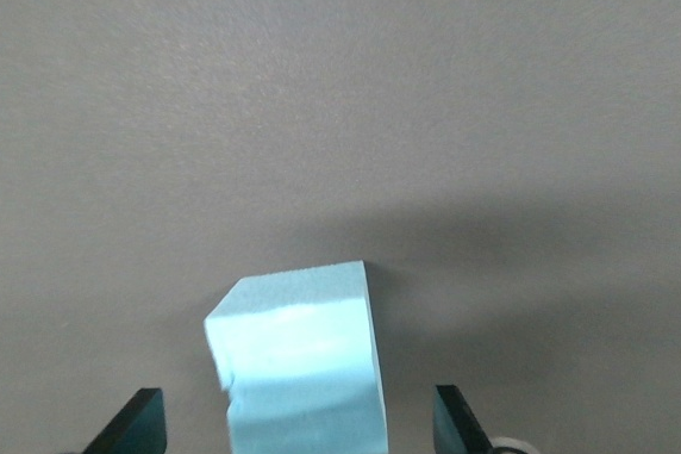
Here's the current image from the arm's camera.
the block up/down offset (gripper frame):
Up: 3 cm.
